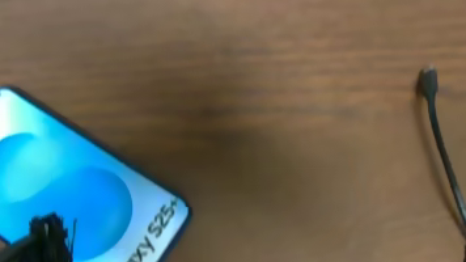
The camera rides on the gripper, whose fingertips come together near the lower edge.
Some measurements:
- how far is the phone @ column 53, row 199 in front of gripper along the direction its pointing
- About 13.5 cm, forward only.
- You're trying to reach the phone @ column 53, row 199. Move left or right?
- Pretty sure it's left.
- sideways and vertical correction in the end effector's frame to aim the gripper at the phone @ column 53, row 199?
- You'd move 12.8 cm to the left and 9.0 cm down.
